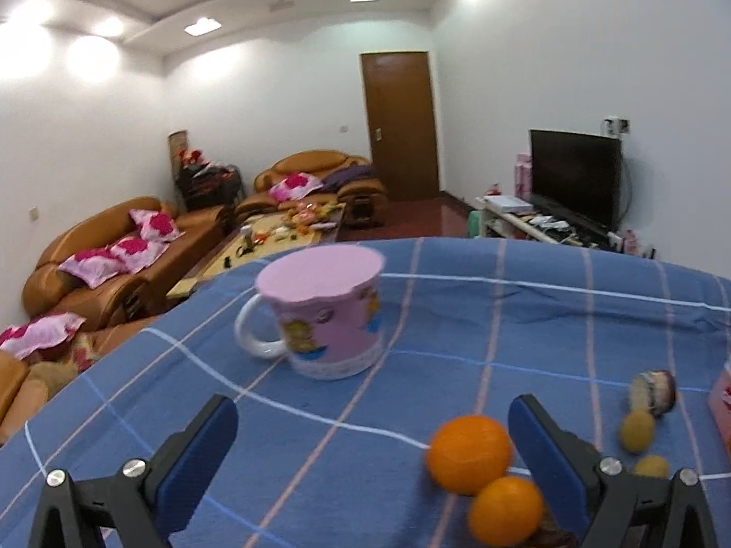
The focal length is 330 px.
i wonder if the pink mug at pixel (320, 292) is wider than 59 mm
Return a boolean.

true

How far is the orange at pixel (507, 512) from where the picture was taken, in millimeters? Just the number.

114

